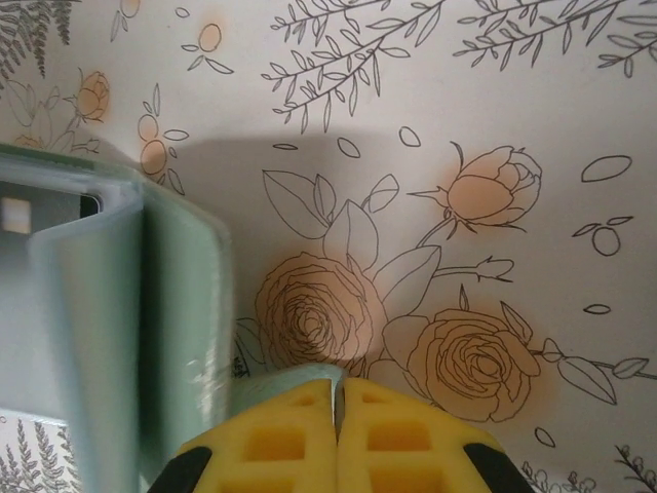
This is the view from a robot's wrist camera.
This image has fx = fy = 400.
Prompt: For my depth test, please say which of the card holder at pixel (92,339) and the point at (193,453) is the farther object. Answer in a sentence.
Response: Checking the card holder at pixel (92,339) against the point at (193,453), the farther from the camera turns out to be the card holder at pixel (92,339).

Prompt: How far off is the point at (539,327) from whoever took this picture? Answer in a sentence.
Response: The point at (539,327) has a depth from the camera of 83 mm.

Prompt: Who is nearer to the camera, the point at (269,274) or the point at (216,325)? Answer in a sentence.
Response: Looking at the point at (269,274) and the point at (216,325), what sits nearer the lens is the point at (216,325).

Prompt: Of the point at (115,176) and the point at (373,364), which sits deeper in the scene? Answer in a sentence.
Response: Of the point at (115,176) and the point at (373,364), the one sitting further away is the point at (115,176).

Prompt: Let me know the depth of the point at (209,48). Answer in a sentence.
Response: The camera sees the point at (209,48) at a depth of 118 mm.

